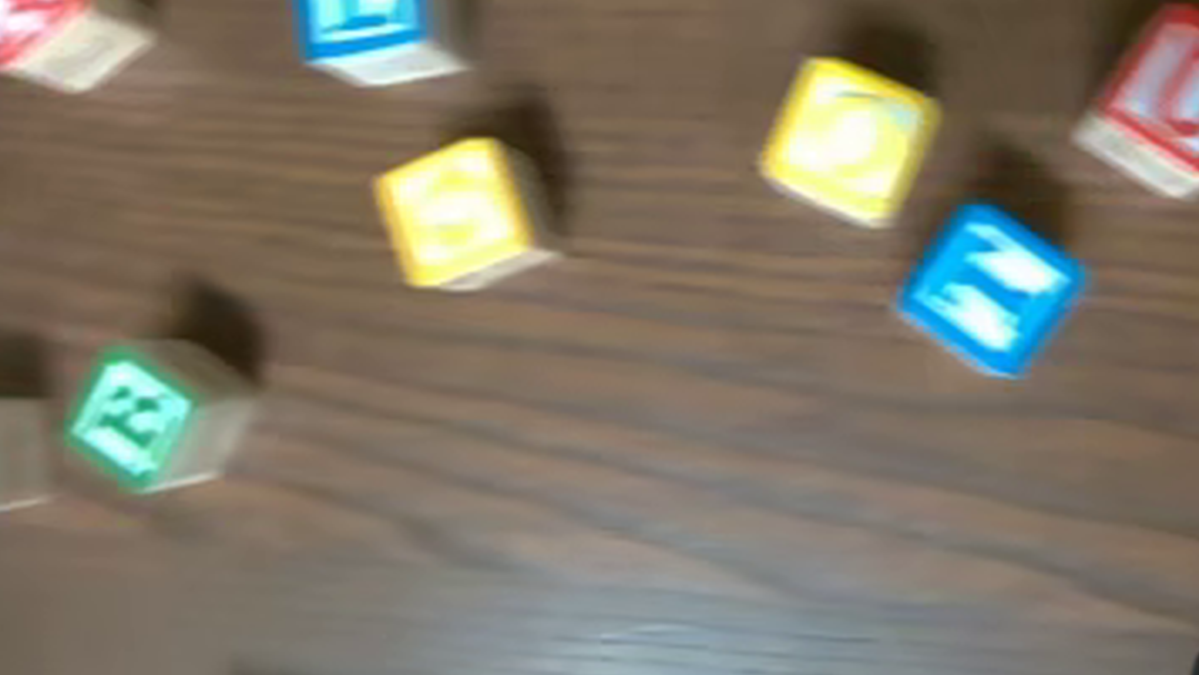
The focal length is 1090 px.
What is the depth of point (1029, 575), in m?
0.278
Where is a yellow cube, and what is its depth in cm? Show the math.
Location: (854, 129)
Endpoints: (821, 208), (879, 75)
Span in pixels = √((879 - 821)² + (208 - 75)²) = 145 px
Actual span ≈ 3.3 cm
Depth = focal length · actual span / span in pixels = 1090 · 3.3 / 145 = 24.8 cm
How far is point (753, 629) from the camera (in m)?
0.290
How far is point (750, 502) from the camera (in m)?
0.289
